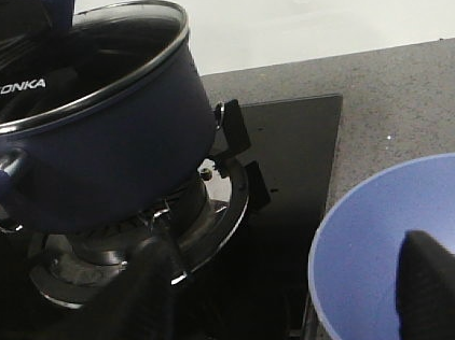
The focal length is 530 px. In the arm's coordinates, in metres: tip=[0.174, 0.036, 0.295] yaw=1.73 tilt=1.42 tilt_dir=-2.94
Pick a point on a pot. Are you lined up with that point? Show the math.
Pot: pixel (78, 128)
Spot straight below the gripper: below the picture
Error right in the picture ≈ -0.127 m
Error up in the picture ≈ 0.177 m
Picture right, in the arm's axes = (cos(yaw), sin(yaw)) = (cos(1.73), sin(1.73)) = (-0.159, 0.987)
Picture up, in the arm's axes = (-sin(yaw), cos(yaw)) = (-0.987, -0.159)
Move = error right × picture right + error up × picture up = -0.127 × (-0.159, 0.987) + 0.177 × (-0.987, -0.159) = (-0.155, -0.153) m
Goal = tip + move = (0.174, 0.036) + (-0.155, -0.153) = (0.019, -0.117) m
Length of the move = √((-0.155)² + (-0.153)²) = 0.218 m
Lined up (within 0.02 m)? 0.218 ≥ 0.02, so no
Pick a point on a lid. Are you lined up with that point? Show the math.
Lid: pixel (3, 104)
Spot straight below the gripper: below the picture
Error right in the picture ≈ -0.172 m
Error up in the picture ≈ 0.195 m
Picture right, in the arm's axes = (cos(yaw), sin(yaw)) = (cos(1.73), sin(1.73)) = (-0.159, 0.987)
Picture up, in the arm's axes = (-sin(yaw), cos(yaw)) = (-0.987, -0.159)
Move = error right × picture right + error up × picture up = -0.172 × (-0.159, 0.987) + 0.195 × (-0.987, -0.159) = (-0.165, -0.201) m
Goal = tip + move = (0.174, 0.036) + (-0.165, -0.201) = (0.009, -0.165) m
Length of the move = √((-0.165)² + (-0.201)²) = 0.260 m
Lined up (within 0.02 m)? 0.260 ≥ 0.02, so no
